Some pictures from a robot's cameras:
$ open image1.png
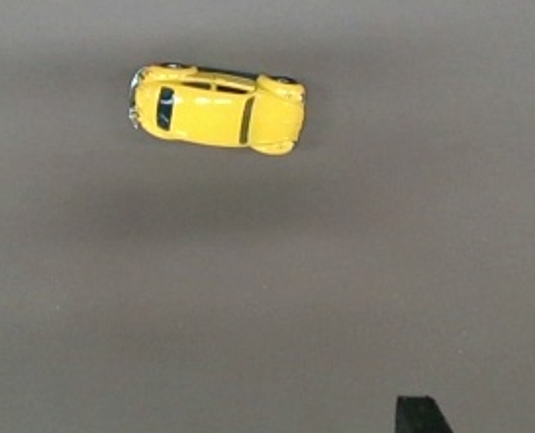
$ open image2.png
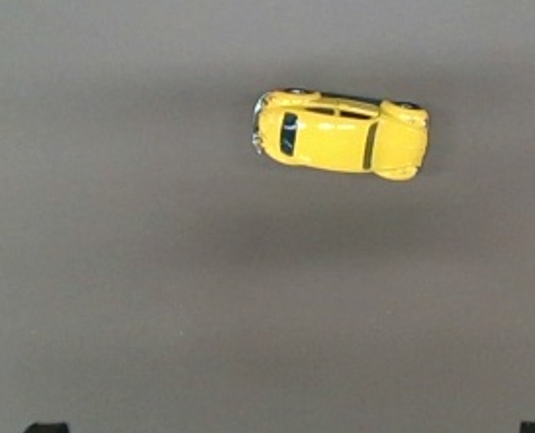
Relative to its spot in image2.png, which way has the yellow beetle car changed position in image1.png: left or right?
left
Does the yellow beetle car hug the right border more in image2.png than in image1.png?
yes
